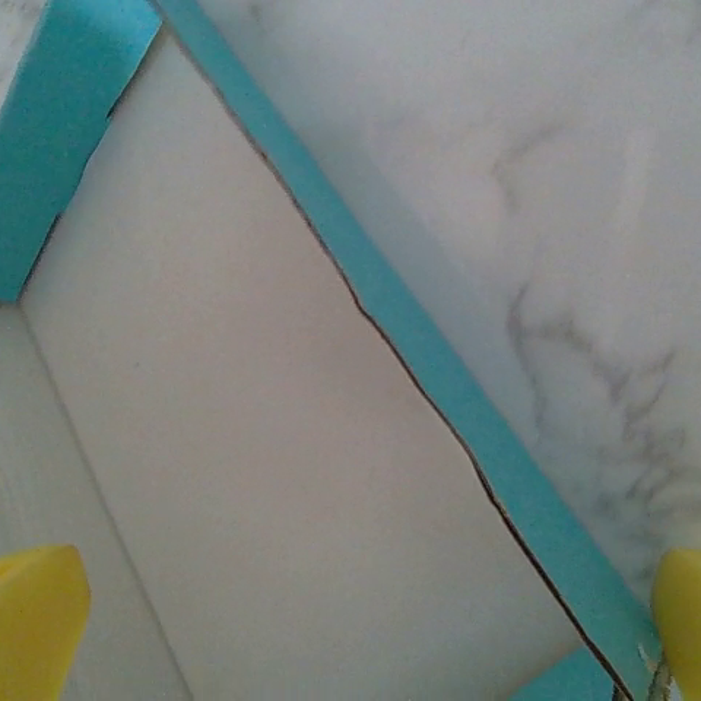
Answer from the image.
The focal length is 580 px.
Before grasping the thin turquoise strip @ column 89, row 44, should you move the gripper right? (yes/no)
No.
How far does the hand have to reach forward to get level with the thin turquoise strip @ column 89, row 44? Measure in mm.
About 112mm.
